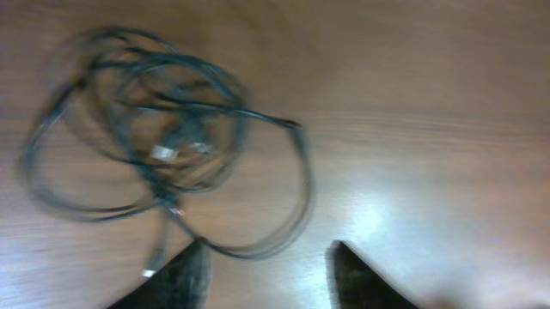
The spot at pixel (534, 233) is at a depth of 46cm.
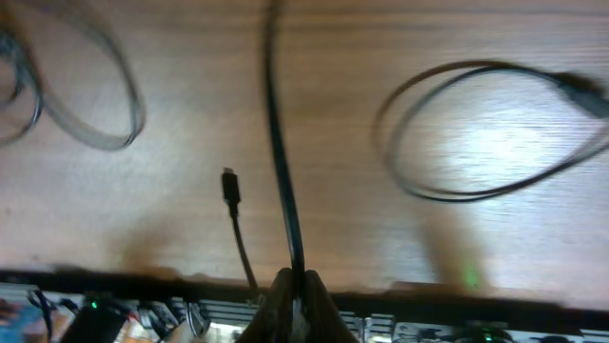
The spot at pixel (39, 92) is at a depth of 24cm.
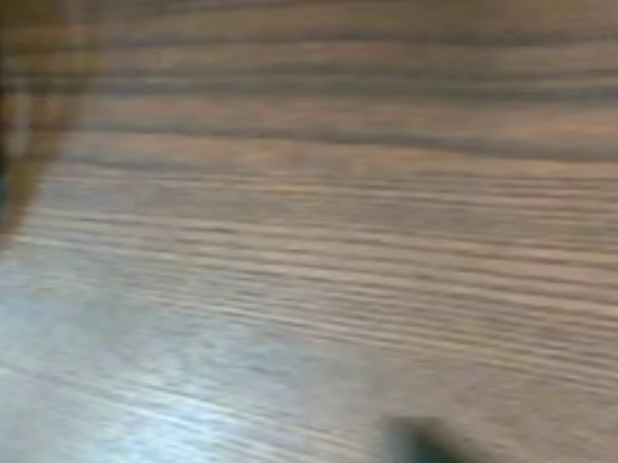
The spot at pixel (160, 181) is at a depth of 20cm.
